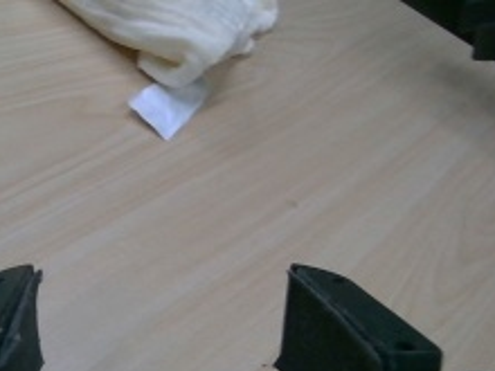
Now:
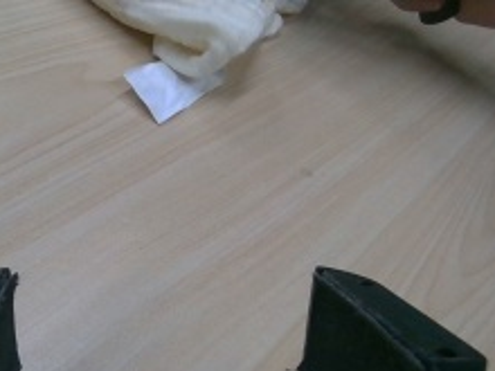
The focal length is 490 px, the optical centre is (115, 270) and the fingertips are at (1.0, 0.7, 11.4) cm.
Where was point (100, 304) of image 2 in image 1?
[99, 323]
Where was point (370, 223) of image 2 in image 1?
[350, 252]
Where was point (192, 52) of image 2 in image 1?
[171, 65]
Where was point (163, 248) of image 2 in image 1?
[158, 271]
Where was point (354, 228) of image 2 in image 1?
[336, 256]
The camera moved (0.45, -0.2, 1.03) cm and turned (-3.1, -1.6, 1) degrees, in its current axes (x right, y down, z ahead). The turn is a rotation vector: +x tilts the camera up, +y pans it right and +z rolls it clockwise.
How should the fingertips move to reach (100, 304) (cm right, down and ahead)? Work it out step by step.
Match in image 1: (99, 323)
Lens distortion: small, but the point shifts too little to triangulate reliably
Estimated depth ≈ 16.6 cm
Right of the camera = (x − centre x) × depth ÷ focal length = (100 − 115) × 16.6 ÷ 490 = -0.5 cm
Down from the camera = (y − centre y) × depth ÷ focal length = (304 − 270) × 16.6 ÷ 490 = 1.2 cm
From the fingertips = (right, down, depth) − fingertips = (-0.5, 1.2, 16.6) − (1.0, 0.7, 11.4) = (-1.5, 0.5, 5.2) cm
Is that point where the fingertips would close? no
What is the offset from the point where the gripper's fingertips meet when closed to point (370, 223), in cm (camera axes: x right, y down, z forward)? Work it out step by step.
Match in image 1: (350, 252)
Lens distortion: small
Without the rotation = (350, 252) rotated by (3.1, 1.6, -1) degrees = (367, 221)
Disparity in x = 367 − 370 = -3 px, too small to triangulate
Estimated depth ≈ 22.3 cm
Right of the camera = (x − centre x) × depth ÷ focal length = (370 − 115) × 22.3 ÷ 490 = 11.6 cm
Down from the camera = (y − centre y) × depth ÷ focal length = (223 − 270) × 22.3 ÷ 490 = -2.1 cm
From the fingertips = (right, down, depth) − fingertips = (11.6, -2.1, 22.3) − (1.0, 0.7, 11.4) = (10.6, -2.8, 10.9) cm
Is that point where the fingertips would close? no
